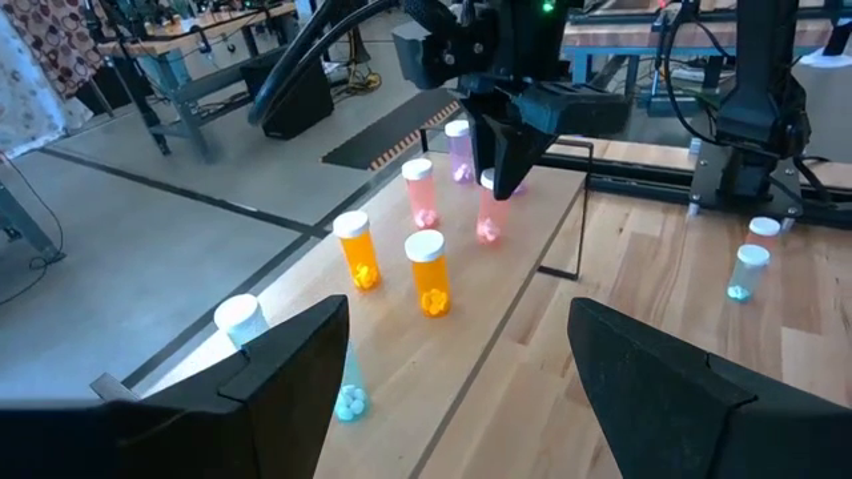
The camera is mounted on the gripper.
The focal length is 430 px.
Input: how much further does the gripper need to advance to be level with the pink bottle at (x=418, y=166)
Output: 11.3 inches
Input: How deep is the white cap at (x=424, y=244) relative to the fingertips, in the gripper's pointing direction?
Output: 6.7 inches
Input: gripper to the pink bottle at (x=418, y=166): go left or go right?
Output: left
